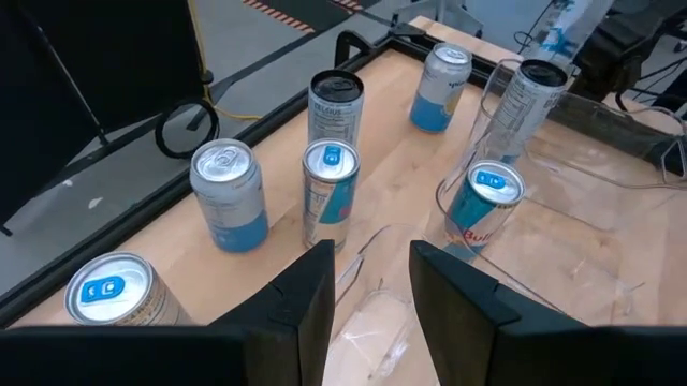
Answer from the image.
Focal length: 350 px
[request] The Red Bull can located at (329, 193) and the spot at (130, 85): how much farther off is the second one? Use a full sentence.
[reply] In this image, the spot at (130, 85) is behind the Red Bull can located at (329, 193) by roughly 4.0 ft.
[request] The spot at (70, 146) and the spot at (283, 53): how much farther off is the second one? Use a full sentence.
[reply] In this image, the spot at (283, 53) is behind the spot at (70, 146) by roughly 2.7 ft.
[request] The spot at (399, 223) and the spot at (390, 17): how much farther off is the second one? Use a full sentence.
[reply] In this image, the spot at (390, 17) is behind the spot at (399, 223) by roughly 7.9 ft.
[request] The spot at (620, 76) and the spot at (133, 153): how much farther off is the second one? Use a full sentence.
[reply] In this image, the spot at (133, 153) is behind the spot at (620, 76) by roughly 3.5 ft.
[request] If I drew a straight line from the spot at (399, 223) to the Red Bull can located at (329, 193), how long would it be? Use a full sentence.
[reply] Going straight from the spot at (399, 223) to the Red Bull can located at (329, 193) covers 0.5 ft.
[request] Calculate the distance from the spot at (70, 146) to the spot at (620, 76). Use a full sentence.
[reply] The straight-line distance between the spot at (70, 146) and the spot at (620, 76) is 6.1 ft.
